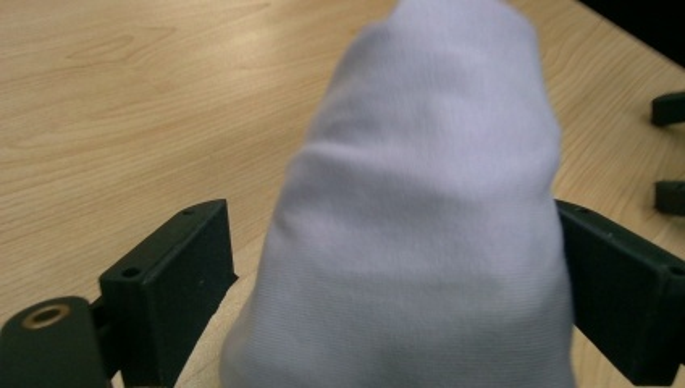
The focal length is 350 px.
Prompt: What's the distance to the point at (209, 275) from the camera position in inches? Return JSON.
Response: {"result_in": 3.3}

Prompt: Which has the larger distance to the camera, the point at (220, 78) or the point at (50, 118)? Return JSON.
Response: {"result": "point at (220, 78)"}

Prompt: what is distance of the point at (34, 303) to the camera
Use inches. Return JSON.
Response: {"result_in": 4.9}

